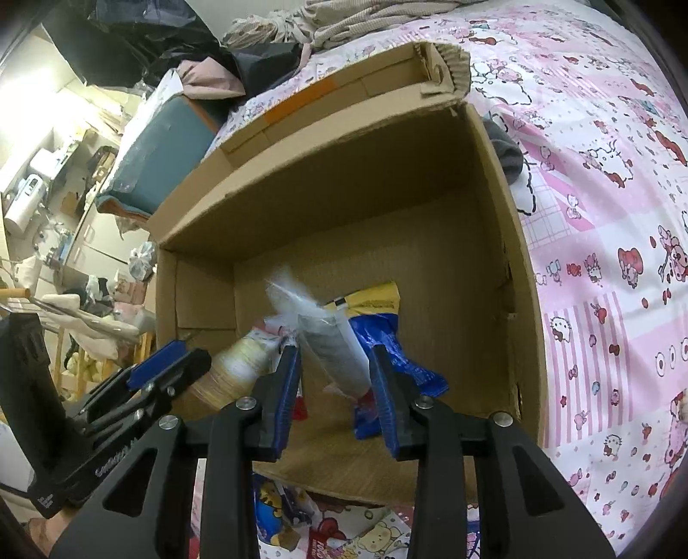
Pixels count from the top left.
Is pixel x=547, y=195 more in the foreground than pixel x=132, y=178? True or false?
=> true
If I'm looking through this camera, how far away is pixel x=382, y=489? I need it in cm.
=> 10.4 cm
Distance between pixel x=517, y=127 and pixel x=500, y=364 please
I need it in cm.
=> 22.9 cm
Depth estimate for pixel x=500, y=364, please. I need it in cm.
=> 15.4 cm
